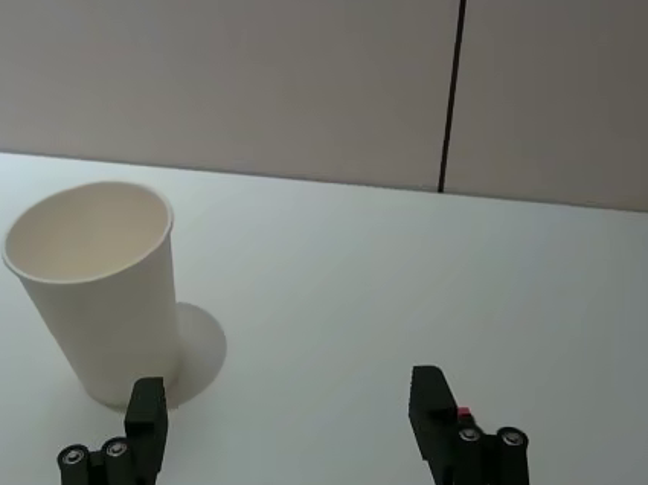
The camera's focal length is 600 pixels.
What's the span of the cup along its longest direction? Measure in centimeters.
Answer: 12.9
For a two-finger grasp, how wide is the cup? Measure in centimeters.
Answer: 7.4
